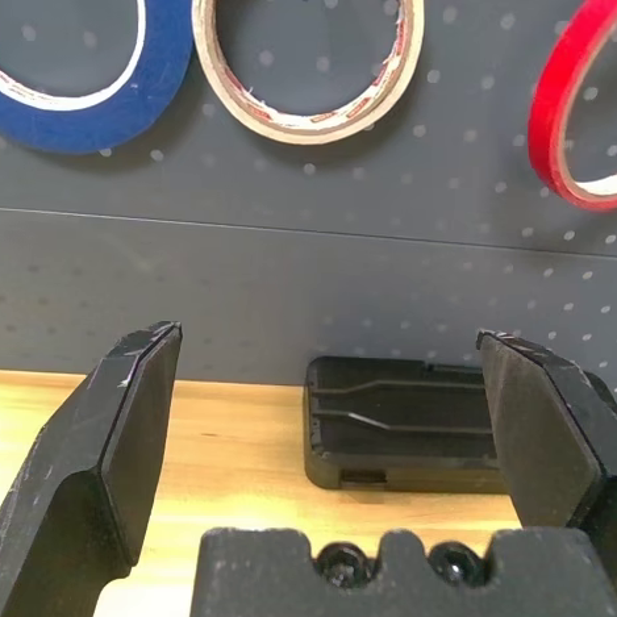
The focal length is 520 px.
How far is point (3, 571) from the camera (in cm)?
6.2
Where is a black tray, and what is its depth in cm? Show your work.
Pixel: (401, 421)
Opposite edges: (401, 489), (405, 359)
Span in the image = √((405 - 401)² + (489 - 359)²) = 130 px
Actual span ≈ 8.5 cm
Distance from the camera = focal length × actual span / span in the image = 520 × 8.5 / 130 = 34.0 cm
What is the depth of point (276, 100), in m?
0.232
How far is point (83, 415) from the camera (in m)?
0.086
